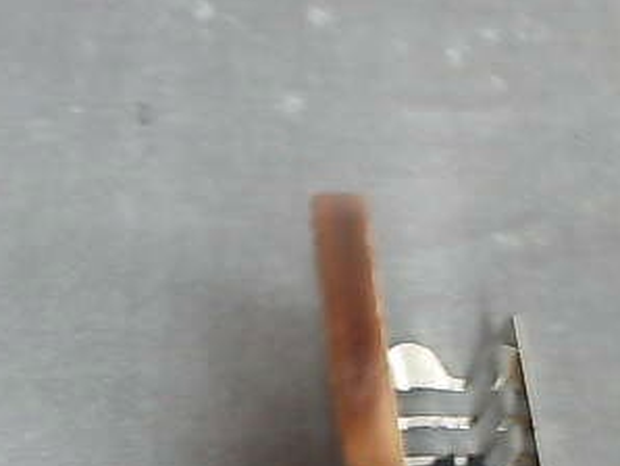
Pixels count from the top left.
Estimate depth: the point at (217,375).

0.43 m.

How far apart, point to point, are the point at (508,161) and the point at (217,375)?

0.20 m.

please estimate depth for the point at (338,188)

0.50 m.

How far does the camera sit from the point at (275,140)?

0.52 m.

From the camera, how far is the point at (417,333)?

0.45 m.

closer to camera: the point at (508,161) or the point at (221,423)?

The point at (221,423).

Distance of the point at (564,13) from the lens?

0.59 m.

